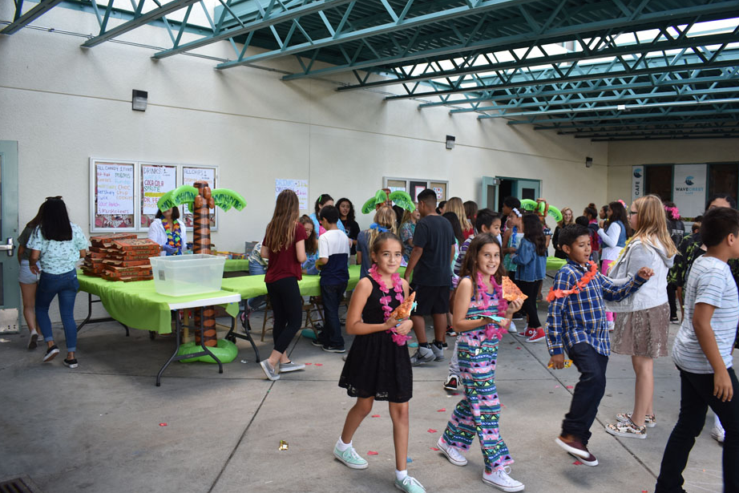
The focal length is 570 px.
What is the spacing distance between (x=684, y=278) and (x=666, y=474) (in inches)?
169

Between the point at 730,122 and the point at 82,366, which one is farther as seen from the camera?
the point at 730,122

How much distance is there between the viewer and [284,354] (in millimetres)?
6159

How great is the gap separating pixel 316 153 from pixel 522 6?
465 centimetres

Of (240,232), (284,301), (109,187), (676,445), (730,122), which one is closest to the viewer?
(676,445)

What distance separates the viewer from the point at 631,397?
5332 mm

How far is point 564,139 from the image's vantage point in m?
17.9

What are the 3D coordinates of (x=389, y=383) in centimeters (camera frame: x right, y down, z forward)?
(12, 83, 344)

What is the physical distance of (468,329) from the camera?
356cm

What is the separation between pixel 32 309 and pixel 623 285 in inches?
267

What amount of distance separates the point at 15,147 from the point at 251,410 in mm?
5343

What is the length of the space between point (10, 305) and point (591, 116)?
14.1 meters

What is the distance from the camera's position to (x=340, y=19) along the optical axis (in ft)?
30.3

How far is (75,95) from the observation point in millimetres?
8091

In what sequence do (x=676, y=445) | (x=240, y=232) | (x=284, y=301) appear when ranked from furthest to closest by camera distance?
(x=240, y=232) > (x=284, y=301) > (x=676, y=445)

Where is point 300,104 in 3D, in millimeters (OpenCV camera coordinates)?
(-1289, -2669, 10668)

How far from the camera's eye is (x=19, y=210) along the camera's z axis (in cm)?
780

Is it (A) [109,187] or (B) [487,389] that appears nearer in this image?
(B) [487,389]

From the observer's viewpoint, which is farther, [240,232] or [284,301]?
[240,232]

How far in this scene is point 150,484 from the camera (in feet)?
11.8

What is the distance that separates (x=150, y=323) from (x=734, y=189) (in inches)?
708

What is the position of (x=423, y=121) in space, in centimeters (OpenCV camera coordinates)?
(126, -292, 1321)

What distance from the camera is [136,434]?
440 centimetres
